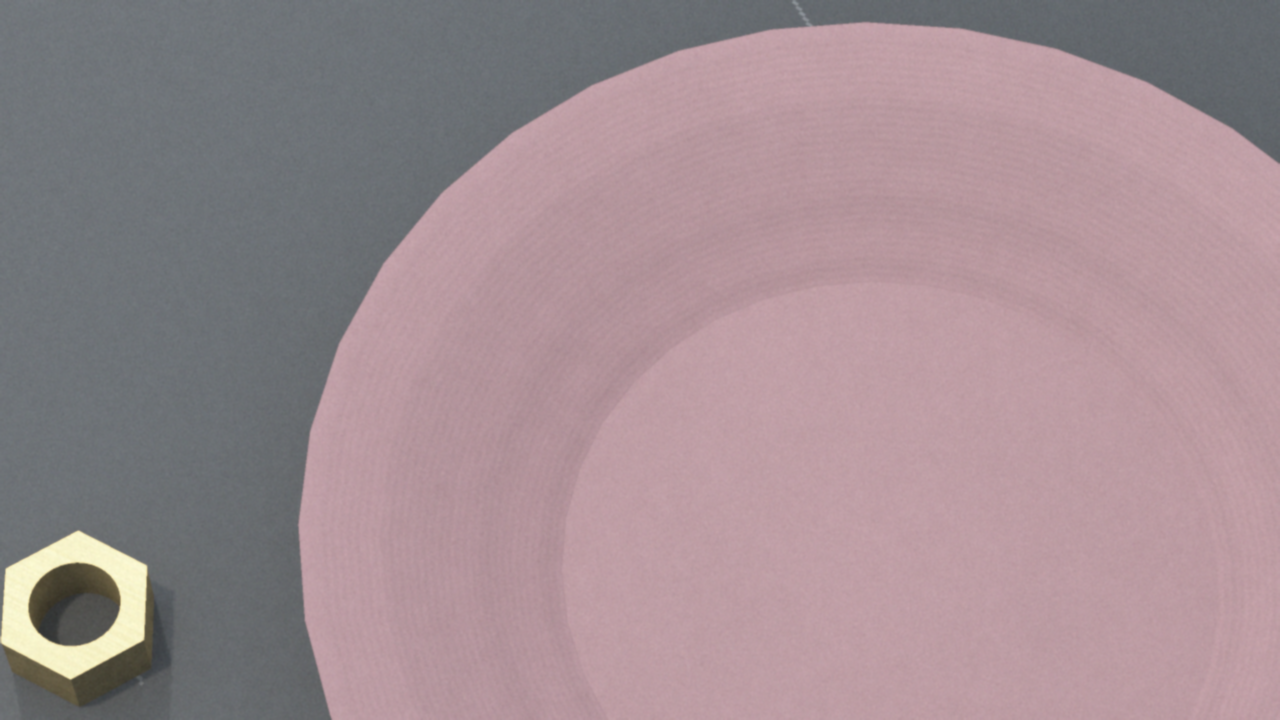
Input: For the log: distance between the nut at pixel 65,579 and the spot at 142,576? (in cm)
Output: Going straight from the nut at pixel 65,579 to the spot at 142,576 covers 1.2 centimeters.
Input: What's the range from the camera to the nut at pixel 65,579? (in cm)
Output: The nut at pixel 65,579 sits 44.5 centimeters from the camera.
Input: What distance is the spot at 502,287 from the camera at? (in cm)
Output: Relative to the camera, the spot at 502,287 sits at a depth of 46.0 centimeters.
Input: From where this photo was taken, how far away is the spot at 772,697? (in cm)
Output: From where the picture was taken, the spot at 772,697 is about 44.1 centimeters away.
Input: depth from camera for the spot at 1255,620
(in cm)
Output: From the lens, the spot at 1255,620 is about 44.6 centimeters away.
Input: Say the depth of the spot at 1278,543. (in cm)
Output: The distance between the lens and the spot at 1278,543 is 45.0 centimeters.
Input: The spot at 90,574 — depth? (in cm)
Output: From where the picture was taken, the spot at 90,574 is about 44.5 centimeters away.
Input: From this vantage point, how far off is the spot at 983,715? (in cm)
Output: The distance from the camera to the spot at 983,715 is 44.1 centimeters.
